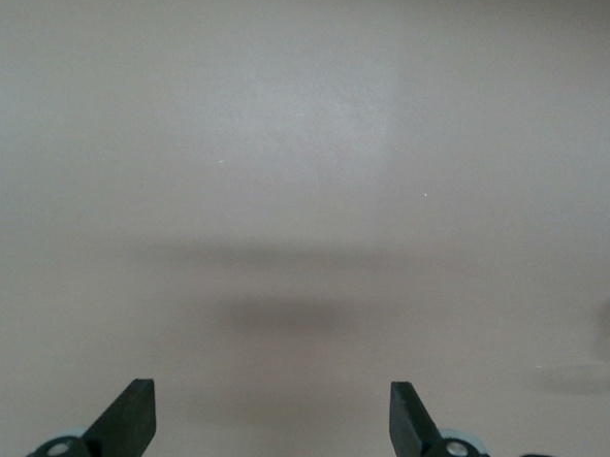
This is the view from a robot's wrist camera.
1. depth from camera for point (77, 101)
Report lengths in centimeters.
51.3 centimeters.
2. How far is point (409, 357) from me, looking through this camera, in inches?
Roughly 22.8 inches from the viewpoint.
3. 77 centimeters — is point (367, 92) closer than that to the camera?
Yes.
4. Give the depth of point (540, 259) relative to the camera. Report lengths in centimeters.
Looks like 56.3 centimeters.
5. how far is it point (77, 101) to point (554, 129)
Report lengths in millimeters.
Just about 627 millimeters.
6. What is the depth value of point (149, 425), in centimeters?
Close to 14.4 centimeters.
